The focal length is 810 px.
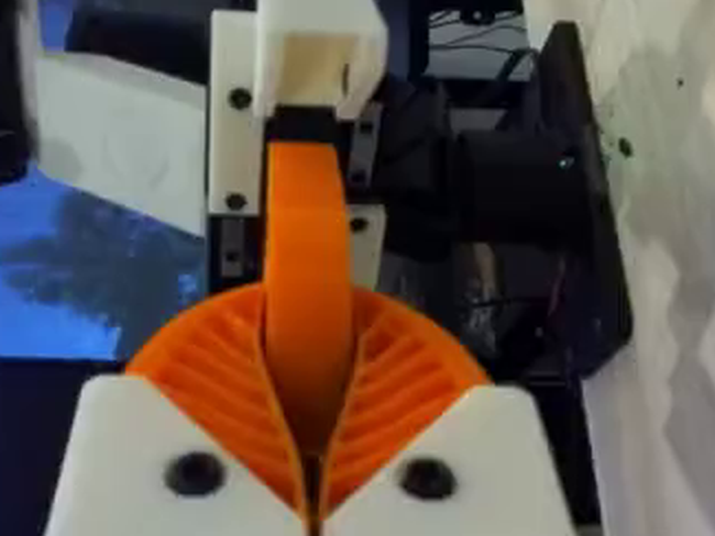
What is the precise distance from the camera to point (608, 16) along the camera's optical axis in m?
0.426

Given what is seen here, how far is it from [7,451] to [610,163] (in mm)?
1667

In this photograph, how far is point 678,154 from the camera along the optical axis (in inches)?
13.84

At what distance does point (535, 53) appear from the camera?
51.6cm

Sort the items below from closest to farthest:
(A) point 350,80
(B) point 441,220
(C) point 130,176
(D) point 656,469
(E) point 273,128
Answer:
(A) point 350,80 → (E) point 273,128 → (C) point 130,176 → (D) point 656,469 → (B) point 441,220

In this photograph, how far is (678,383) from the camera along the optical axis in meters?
0.347

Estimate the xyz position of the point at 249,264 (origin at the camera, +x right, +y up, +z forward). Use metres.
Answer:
(-0.042, 0.001, 0.307)

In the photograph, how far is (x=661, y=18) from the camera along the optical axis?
370 millimetres

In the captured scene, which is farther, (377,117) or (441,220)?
(441,220)

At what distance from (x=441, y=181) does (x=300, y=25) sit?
0.193 metres

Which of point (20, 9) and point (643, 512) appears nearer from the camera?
point (20, 9)

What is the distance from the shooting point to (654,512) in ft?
1.197

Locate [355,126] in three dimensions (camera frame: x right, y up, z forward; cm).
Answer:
(-0.1, 5.2, 29.3)

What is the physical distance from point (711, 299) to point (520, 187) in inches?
4.88

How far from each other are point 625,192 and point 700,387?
0.109m

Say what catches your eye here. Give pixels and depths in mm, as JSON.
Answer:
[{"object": "holder", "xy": [302, 58], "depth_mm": 240}]

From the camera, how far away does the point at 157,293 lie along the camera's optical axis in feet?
7.459

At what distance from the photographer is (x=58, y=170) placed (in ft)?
1.097
